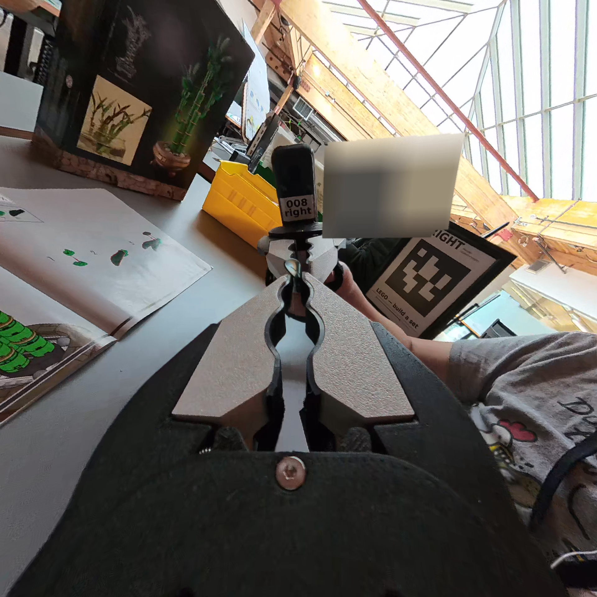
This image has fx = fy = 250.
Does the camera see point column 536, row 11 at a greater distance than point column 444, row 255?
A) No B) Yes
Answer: B
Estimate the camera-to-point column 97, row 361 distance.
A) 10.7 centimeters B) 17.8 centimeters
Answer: B
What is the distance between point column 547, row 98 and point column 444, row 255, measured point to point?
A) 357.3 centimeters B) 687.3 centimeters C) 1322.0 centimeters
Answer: B
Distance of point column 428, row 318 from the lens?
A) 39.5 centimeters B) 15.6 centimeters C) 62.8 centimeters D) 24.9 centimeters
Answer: C
